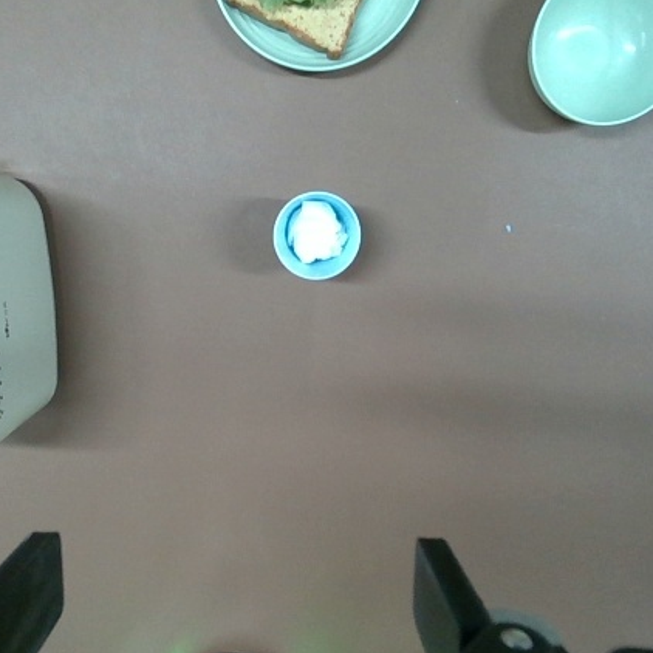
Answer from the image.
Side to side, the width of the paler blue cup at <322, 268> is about 81 mm.
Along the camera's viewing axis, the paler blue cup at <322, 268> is 575 mm out.
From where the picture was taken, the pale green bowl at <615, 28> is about 543 mm away.
